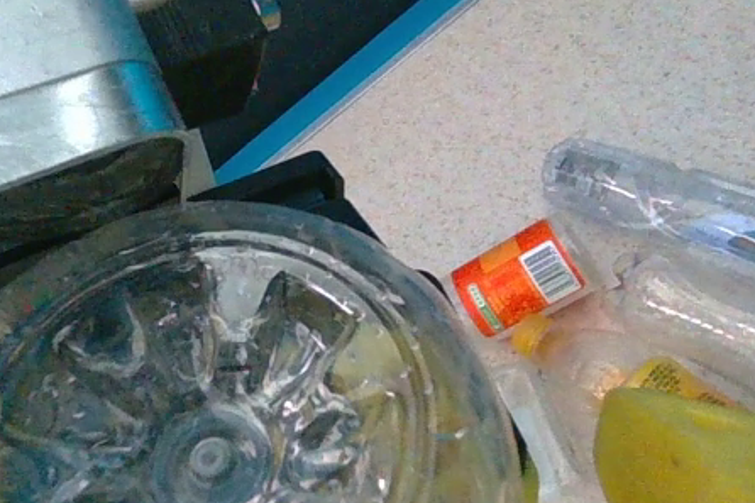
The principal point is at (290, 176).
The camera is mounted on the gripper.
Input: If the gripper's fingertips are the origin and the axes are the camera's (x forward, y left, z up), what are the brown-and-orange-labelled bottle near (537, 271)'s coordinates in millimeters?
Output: (337, -159, -28)
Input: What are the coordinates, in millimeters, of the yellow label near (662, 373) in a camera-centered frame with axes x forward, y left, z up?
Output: (356, -202, -107)
